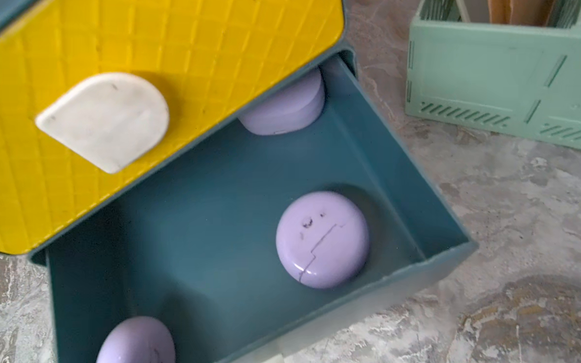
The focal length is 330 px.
What's the z-distance of the spot at (141,72) from the camera? Answer in centimeters. Leave out the unit.
=> 11.7
camera distance: the pulled-out drawer at pixel (194,242) less than the spot at (495,239)? (yes/no)
=> yes
How far is the pulled-out drawer at pixel (194,242) from the spot at (141,72)? Answer in centimeters. Leave out the unit.
=> 11.5
Distance between the spot at (495,239) and the spot at (47,44) please
Answer in centimeters. Leave out the unit.
=> 27.2
